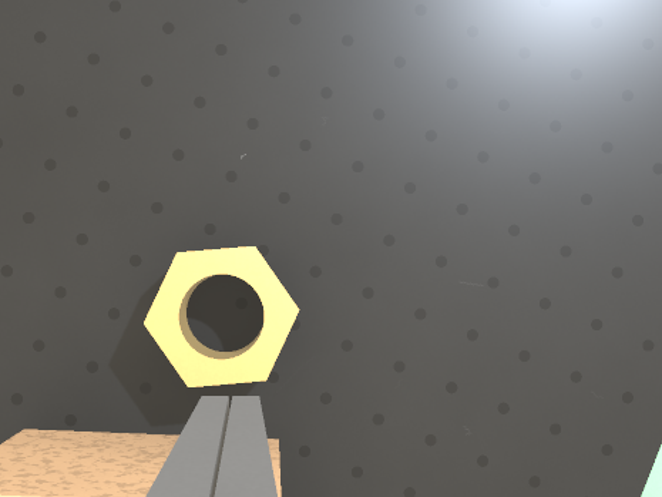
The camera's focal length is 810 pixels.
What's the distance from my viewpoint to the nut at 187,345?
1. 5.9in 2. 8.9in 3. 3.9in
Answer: 2.
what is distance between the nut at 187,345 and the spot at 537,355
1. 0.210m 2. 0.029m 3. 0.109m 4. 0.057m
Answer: 3.
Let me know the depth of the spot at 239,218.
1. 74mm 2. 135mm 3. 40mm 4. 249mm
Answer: 4.
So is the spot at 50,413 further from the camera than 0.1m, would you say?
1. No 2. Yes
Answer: 2.
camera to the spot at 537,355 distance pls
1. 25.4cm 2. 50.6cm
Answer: 1.
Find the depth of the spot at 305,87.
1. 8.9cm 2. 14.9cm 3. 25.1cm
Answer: 3.
